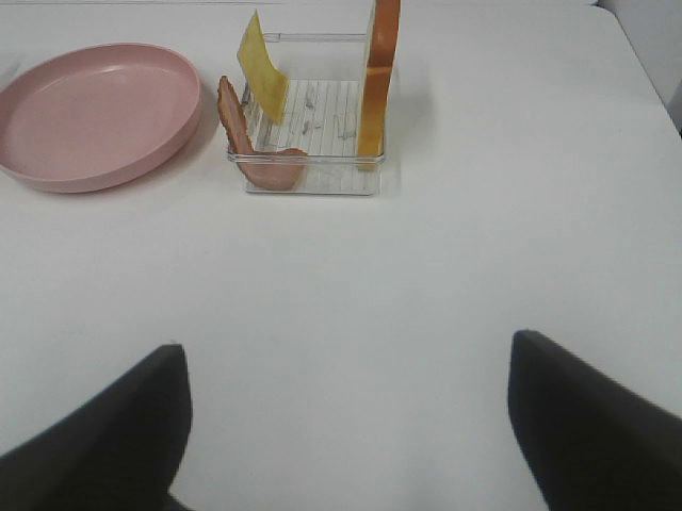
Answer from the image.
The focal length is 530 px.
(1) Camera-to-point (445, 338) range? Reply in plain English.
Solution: In camera coordinates, point (445, 338) has a depth of 14.9 in.
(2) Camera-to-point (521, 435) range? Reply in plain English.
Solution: In camera coordinates, point (521, 435) has a depth of 4.5 in.
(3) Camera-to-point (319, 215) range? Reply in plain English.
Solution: In camera coordinates, point (319, 215) has a depth of 17.9 in.
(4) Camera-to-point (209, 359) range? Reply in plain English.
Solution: In camera coordinates, point (209, 359) has a depth of 14.7 in.
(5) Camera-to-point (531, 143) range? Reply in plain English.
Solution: In camera coordinates, point (531, 143) has a depth of 19.9 in.
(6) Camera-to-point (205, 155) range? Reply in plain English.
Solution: In camera coordinates, point (205, 155) has a depth of 19.9 in.
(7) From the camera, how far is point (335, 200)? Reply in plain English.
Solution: In this image, the depth of point (335, 200) is roughly 18.3 in.
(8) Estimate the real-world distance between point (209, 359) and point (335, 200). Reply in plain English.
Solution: A straight line from point (209, 359) to point (335, 200) would be 6.8 in long.
